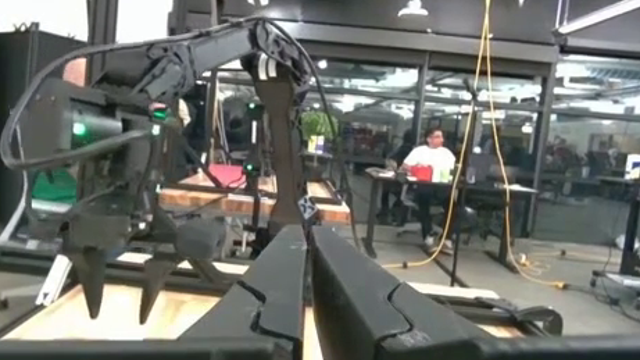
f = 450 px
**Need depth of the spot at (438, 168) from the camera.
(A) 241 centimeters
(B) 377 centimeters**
(B) 377 centimeters

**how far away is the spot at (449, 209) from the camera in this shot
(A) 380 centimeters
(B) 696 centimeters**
(A) 380 centimeters

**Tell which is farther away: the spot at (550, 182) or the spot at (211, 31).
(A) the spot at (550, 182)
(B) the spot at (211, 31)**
(A) the spot at (550, 182)

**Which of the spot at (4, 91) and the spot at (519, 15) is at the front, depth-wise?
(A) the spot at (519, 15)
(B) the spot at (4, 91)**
(B) the spot at (4, 91)

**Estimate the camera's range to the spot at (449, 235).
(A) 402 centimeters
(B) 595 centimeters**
(A) 402 centimeters

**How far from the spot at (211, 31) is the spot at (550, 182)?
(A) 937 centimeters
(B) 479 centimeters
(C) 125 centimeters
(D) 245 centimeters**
(B) 479 centimeters

